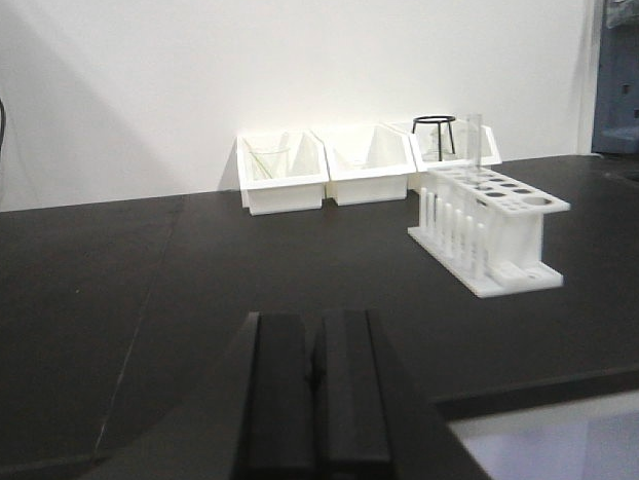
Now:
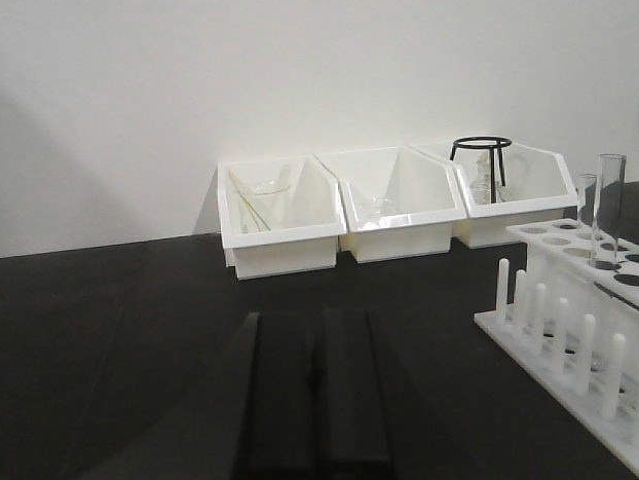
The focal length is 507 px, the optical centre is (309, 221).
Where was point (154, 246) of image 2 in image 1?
[188, 197]
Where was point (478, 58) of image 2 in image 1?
[437, 55]
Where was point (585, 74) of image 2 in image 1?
[524, 68]
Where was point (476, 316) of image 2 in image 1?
[409, 229]
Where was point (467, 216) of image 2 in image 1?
[416, 170]
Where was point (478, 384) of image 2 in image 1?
[399, 259]
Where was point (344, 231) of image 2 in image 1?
[327, 179]
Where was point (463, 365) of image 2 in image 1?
[393, 252]
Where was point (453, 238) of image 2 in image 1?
[409, 190]
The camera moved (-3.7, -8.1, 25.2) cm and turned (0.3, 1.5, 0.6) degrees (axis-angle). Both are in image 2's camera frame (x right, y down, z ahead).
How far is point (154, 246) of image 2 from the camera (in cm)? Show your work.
Same point in image 1: (188, 197)
Lens distortion: small
With the camera's turn undone = (188, 197) rotated by (-0.3, -1.5, -0.6) degrees = (174, 201)
Parallax in y = 201 - 246 = -45 px
Pixels from centre = 201 - 221 = -20 px
Depth = (focal length × move down - pixels from centre × move ahead) / parallax = (507 × (-8.1) - (-20) × 25.2) / (-45) = (-4106.7 - (-504)) / (-45) = -3602.7 / (-45) = 80.1 cm
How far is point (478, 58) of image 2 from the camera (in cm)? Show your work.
Same point in image 1: (437, 55)
Lens distortion: small
With the camera's turn undone = (437, 55) rotated by (-0.3, -1.5, -0.6) degrees = (421, 58)
Parallax in x = 421 - 478 = -57 px
Pixels from centre = 421 - 309 = 112 px
Depth = (focal length × move right - pixels from centre × move ahead) / parallax = (507 × (-3.7) - 112 × 25.2) / (-57) = (-1875.9 - 2822.4) / (-57) = -4698.3 / (-57) = 82.4 cm
